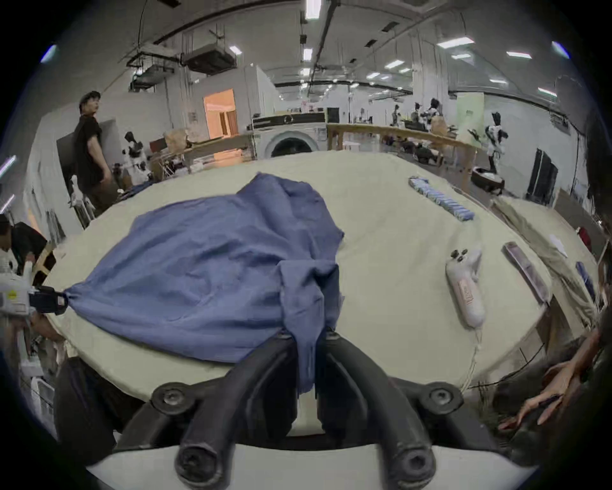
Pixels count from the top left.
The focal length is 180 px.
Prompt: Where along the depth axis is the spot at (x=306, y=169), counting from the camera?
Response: Maybe 67.8 centimetres.

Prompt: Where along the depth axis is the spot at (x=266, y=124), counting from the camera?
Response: Maybe 119.5 centimetres.

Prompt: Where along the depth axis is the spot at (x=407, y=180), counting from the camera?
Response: Maybe 55.4 centimetres.

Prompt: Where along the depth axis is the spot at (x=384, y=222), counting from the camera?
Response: Maybe 33.9 centimetres.

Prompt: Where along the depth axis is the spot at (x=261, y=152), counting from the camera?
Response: Maybe 134.0 centimetres.

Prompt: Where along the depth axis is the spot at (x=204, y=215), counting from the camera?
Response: Maybe 39.3 centimetres.

